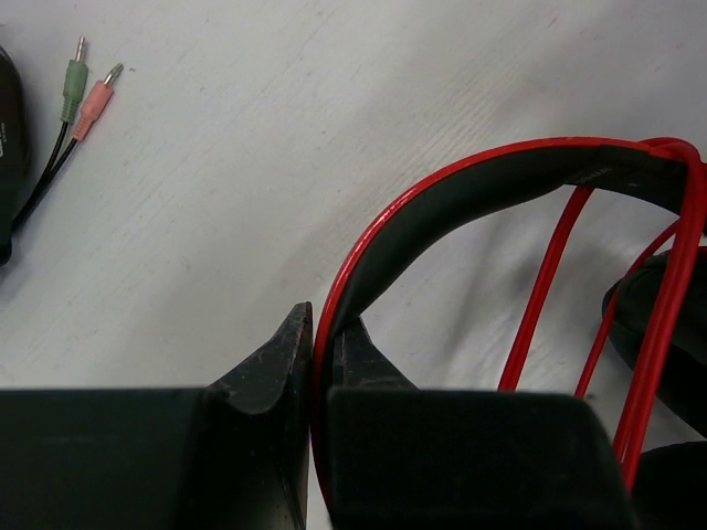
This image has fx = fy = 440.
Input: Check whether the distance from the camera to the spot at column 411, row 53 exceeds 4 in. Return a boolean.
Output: true
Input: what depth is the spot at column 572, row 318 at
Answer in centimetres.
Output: roughly 19.9 cm
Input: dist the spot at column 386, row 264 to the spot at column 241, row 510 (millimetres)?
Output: roughly 80 mm
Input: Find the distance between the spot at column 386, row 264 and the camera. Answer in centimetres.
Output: roughly 12.4 cm
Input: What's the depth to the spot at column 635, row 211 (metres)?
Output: roughly 0.197 m
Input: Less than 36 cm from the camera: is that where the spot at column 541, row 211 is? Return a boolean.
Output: true
